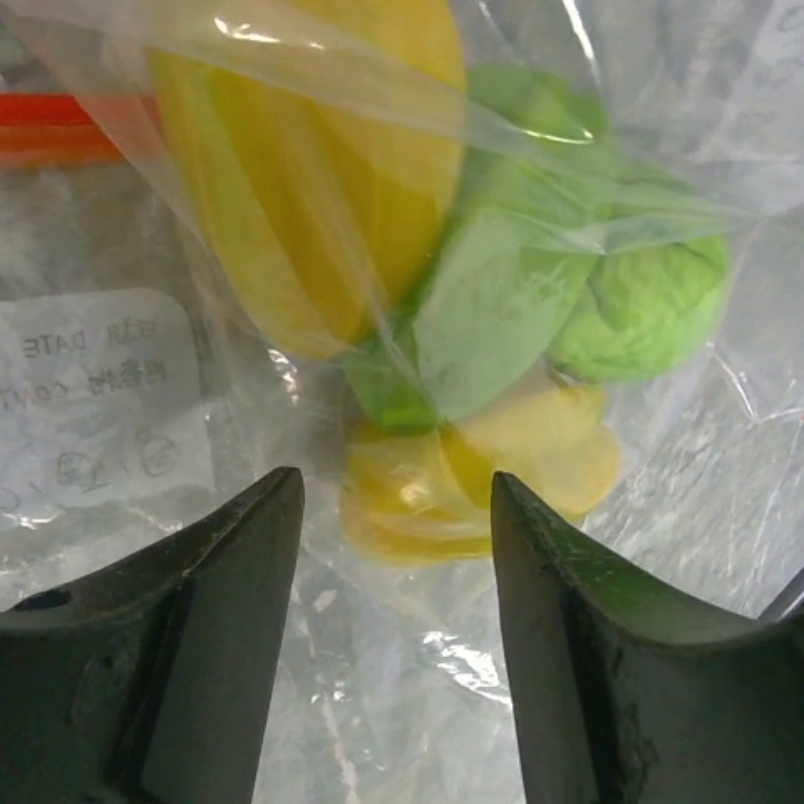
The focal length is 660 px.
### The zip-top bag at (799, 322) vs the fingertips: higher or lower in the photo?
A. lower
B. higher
B

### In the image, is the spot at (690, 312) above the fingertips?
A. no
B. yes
B

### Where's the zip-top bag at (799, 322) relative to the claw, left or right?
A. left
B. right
B

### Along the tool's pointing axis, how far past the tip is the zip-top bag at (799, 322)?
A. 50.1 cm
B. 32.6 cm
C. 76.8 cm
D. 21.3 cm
D

